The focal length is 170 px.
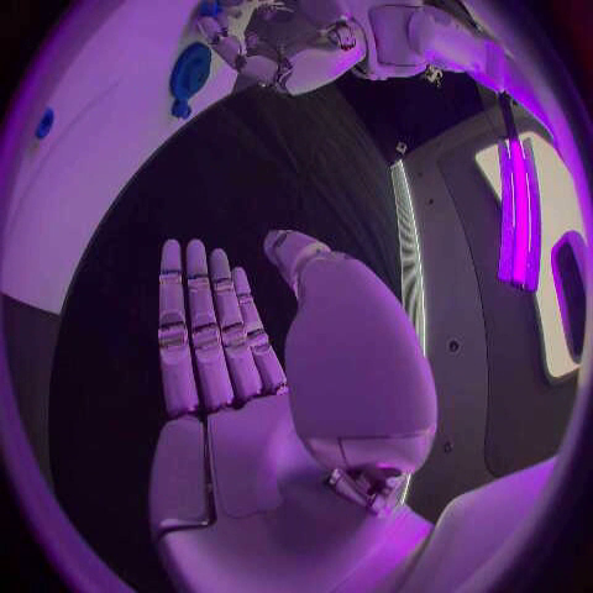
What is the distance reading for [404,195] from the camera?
1908 millimetres

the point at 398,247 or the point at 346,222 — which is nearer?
the point at 346,222

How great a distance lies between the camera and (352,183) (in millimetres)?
1216

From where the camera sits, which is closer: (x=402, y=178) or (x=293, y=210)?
(x=293, y=210)

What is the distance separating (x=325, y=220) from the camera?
3.065ft

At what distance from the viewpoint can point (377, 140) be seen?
1.945m

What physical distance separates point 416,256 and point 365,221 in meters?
0.929

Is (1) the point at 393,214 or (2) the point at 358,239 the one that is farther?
(1) the point at 393,214

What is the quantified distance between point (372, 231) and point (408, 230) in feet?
3.029

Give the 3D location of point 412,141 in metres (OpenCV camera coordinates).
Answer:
(1.802, -1.868, 1.723)

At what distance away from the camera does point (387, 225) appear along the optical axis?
1.607 m

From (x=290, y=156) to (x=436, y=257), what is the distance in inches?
66.80

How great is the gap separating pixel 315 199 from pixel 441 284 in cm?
147.7

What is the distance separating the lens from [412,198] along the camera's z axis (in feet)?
5.902

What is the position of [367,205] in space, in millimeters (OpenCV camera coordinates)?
(672, -647, 1334)

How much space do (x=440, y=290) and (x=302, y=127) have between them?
1.721 metres

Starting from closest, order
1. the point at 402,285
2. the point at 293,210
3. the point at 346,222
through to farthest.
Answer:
the point at 293,210
the point at 346,222
the point at 402,285

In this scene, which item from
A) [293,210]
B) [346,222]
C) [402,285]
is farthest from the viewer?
[402,285]

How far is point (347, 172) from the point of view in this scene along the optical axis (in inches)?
47.19

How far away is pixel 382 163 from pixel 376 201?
96.9 cm

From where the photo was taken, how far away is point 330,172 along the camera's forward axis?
103.8 centimetres

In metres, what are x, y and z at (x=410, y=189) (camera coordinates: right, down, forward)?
(1.668, -1.199, 1.833)

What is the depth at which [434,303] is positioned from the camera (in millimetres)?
1332
